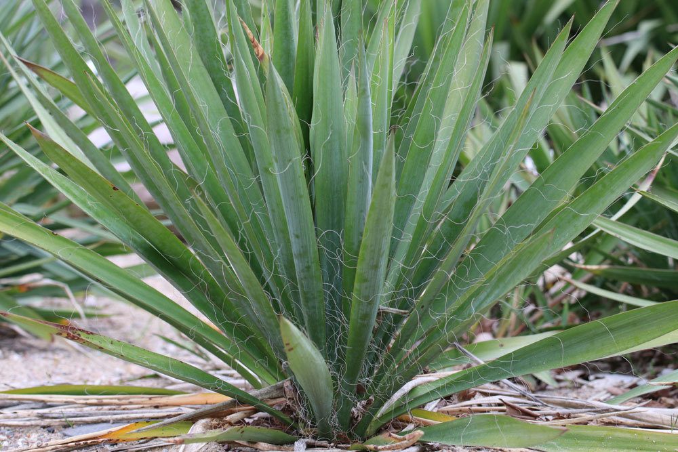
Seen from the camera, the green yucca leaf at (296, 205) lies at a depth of 92 cm.
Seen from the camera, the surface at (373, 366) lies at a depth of 104 cm.
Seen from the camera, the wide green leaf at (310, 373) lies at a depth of 89 cm.
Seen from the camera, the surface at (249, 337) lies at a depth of 106 cm.
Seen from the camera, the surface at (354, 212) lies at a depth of 93 cm.
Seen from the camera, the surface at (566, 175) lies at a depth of 100 cm.
